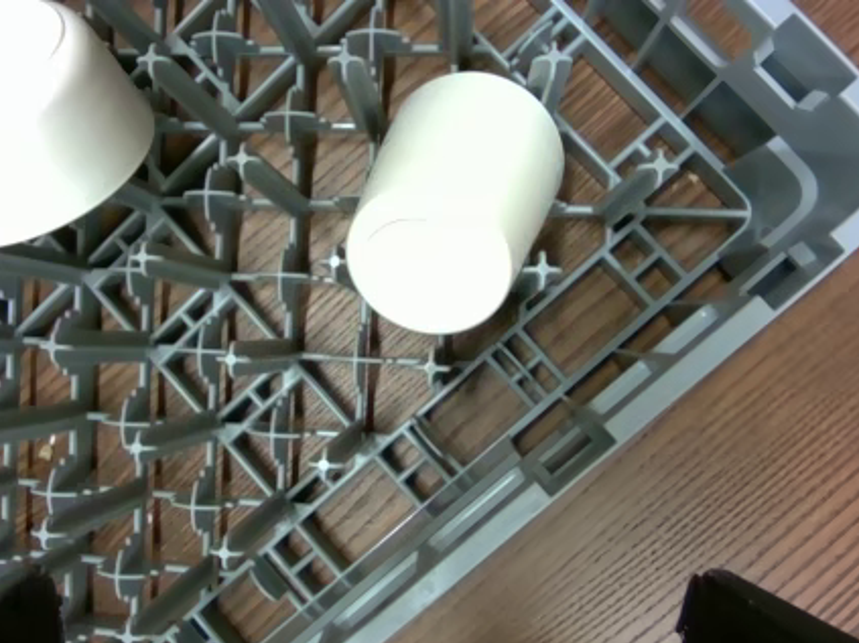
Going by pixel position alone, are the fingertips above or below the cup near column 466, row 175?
below

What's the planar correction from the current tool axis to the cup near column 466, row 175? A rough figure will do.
3 cm right, 4 cm up

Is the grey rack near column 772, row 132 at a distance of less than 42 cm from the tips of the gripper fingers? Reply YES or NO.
YES

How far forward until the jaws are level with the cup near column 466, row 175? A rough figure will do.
15 cm

